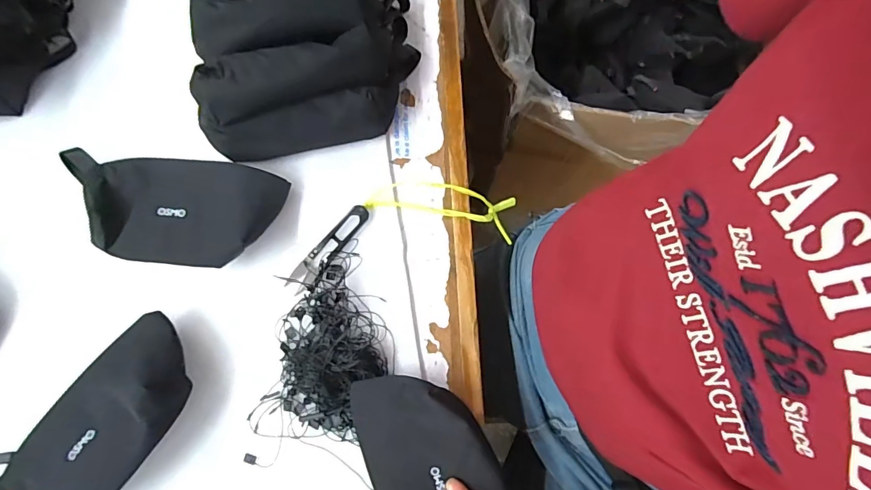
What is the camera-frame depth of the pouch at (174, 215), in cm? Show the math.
Edges: (63, 163), (290, 184)
True size parallel to the image plane ≈ 21.2 cm
Size in the image = sqrt((290 - 63)^2 + (184 - 163)^2) = 228 px
Focal length ≈ 440 px
Depth = focal length * true size / size in the image = 440 * 21.2 / 228 = 40.9 cm
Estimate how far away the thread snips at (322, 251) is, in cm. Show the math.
Edges: (362, 205), (288, 285)
True size parallel to the image plane ≈ 10.3 cm
Size in the image = sqrt((362 - 288)^2 + (285 - 205)^2) = 109 px
Depth = focal length * true size / size in the image = 440 * 10.3 / 109 = 41.6 cm
